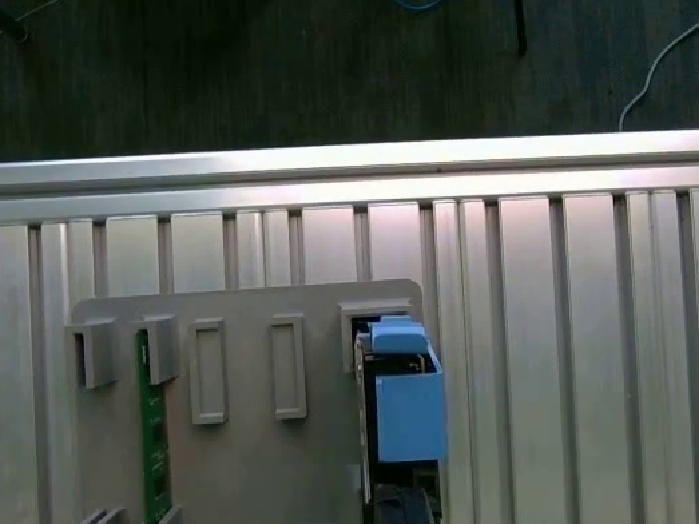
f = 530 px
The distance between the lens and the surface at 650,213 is 31.9 centimetres.
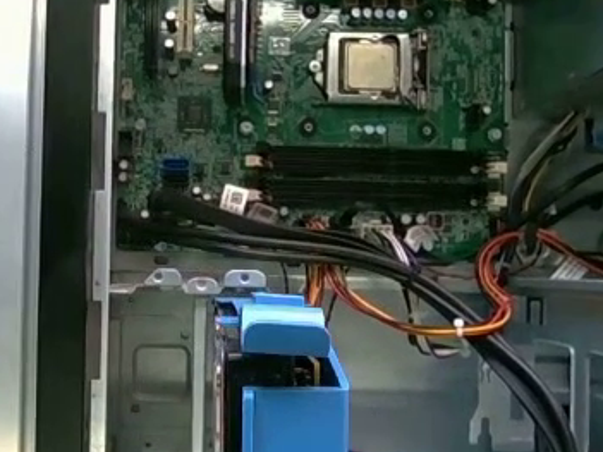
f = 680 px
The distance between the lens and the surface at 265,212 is 36.6 centimetres.
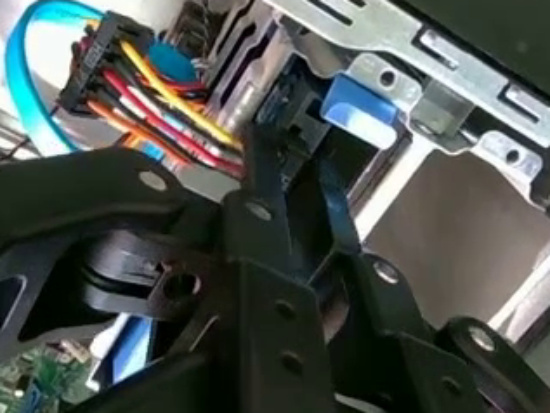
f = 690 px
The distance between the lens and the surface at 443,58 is 13.9 centimetres.
